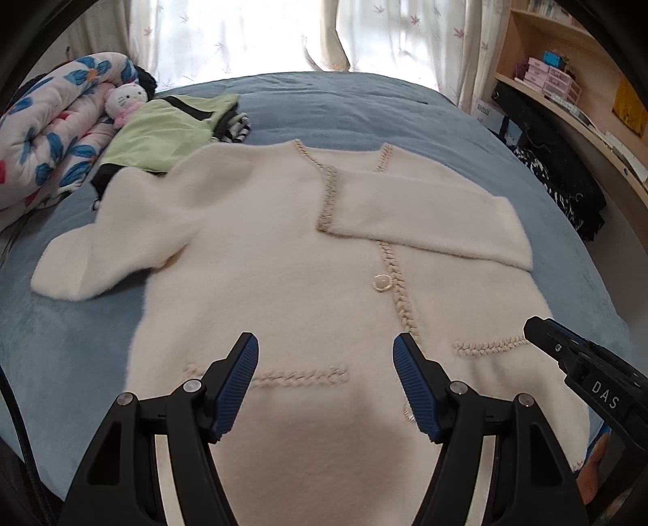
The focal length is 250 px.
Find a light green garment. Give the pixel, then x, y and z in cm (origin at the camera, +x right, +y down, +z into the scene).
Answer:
[162,134], at (-30.6, -27.0, 34.8)

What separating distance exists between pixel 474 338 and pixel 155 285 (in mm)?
355

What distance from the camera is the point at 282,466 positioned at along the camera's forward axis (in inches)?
5.81

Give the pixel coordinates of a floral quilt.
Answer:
[49,134]

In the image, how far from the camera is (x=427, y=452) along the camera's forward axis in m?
0.148

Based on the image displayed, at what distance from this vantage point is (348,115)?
1.783 ft

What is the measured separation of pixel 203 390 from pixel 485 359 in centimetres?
25.4

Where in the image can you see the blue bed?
(61, 344)

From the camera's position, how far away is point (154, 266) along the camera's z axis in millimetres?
242

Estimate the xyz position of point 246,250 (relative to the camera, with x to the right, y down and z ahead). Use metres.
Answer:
(-0.087, -0.028, 0.273)

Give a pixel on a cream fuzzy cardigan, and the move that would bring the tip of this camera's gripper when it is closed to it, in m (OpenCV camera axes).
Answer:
(284, 263), offset (-0.041, -0.047, 0.136)

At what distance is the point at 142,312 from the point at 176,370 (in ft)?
0.287

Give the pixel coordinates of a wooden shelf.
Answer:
(595, 86)

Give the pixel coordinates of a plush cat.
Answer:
[126, 101]

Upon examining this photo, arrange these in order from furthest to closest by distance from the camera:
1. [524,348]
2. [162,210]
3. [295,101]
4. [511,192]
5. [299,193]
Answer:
1. [295,101]
2. [511,192]
3. [299,193]
4. [162,210]
5. [524,348]

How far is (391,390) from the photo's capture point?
189mm

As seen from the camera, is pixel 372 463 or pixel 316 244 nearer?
pixel 372 463

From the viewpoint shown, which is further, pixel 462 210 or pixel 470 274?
pixel 462 210

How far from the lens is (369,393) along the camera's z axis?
18.8 centimetres

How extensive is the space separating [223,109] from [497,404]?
55.5 cm

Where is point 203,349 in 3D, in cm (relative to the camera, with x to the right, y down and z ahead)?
(-10.8, 6.8, 20.3)

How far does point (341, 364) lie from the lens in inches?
8.02

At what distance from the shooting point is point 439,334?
0.740 ft
